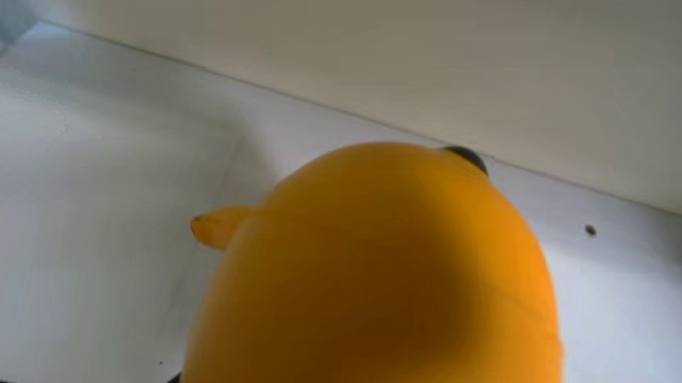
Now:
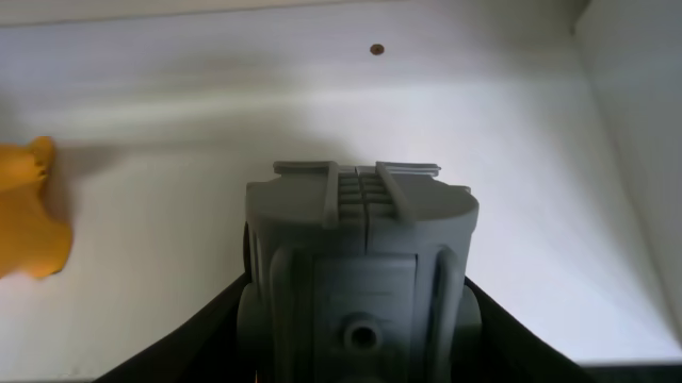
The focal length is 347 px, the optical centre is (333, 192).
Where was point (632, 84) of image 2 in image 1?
out of view
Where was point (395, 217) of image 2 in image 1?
moved
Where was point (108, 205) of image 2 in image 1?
hidden
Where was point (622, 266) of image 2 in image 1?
out of view
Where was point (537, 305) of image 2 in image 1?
out of view
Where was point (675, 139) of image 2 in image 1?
out of view
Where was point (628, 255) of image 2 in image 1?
out of view
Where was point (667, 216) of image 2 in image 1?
out of view
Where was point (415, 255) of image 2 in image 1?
out of view
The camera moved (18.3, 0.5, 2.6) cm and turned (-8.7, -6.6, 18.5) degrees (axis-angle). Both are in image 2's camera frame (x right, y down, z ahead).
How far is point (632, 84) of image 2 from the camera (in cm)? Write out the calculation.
In image 1: out of view, so can't triangulate
Depth by eye ≈ 15.5 cm
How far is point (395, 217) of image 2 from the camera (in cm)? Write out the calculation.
In image 1: it moved, so can't triangulate
Depth by eye ≈ 5.9 cm
